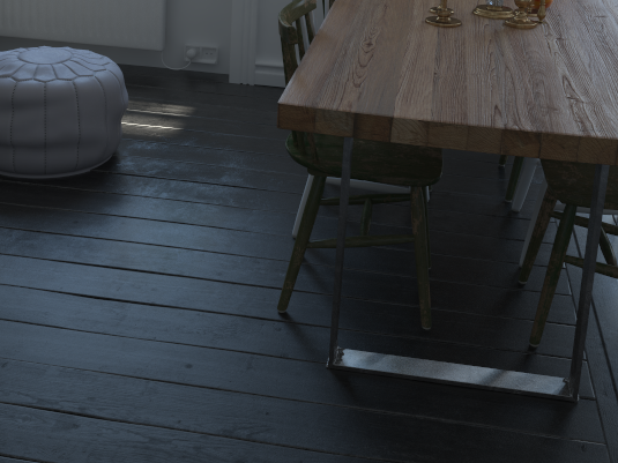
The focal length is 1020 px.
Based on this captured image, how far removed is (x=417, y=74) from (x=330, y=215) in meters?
1.00

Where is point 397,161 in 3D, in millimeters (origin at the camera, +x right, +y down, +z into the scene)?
(242, -190, 2784)

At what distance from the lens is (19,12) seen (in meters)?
4.87

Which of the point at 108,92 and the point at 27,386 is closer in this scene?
the point at 27,386

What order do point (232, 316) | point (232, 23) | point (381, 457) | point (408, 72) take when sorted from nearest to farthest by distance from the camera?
point (381, 457), point (408, 72), point (232, 316), point (232, 23)

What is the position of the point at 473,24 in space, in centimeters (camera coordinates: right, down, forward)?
(52, -64, 315)

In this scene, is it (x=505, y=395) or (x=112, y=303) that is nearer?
(x=505, y=395)

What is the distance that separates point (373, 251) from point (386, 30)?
71 centimetres

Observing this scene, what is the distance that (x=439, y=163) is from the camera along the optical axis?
2788 millimetres

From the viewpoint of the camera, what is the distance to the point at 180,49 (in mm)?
4929

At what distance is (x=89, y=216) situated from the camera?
3395 millimetres

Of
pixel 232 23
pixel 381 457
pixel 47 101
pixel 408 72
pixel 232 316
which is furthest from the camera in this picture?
pixel 232 23

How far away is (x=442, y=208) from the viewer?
11.9ft

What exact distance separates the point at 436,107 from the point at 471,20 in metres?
0.96

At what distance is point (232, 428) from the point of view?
243 centimetres

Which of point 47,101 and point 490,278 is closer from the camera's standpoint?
point 490,278

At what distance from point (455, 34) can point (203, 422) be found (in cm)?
135

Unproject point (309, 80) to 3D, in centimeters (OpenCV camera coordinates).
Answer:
(0, -37, 248)

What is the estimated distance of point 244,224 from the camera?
341 centimetres

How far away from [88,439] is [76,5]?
2.96 m

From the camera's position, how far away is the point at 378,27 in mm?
3036

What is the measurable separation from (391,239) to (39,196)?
1350mm

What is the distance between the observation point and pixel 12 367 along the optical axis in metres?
2.59
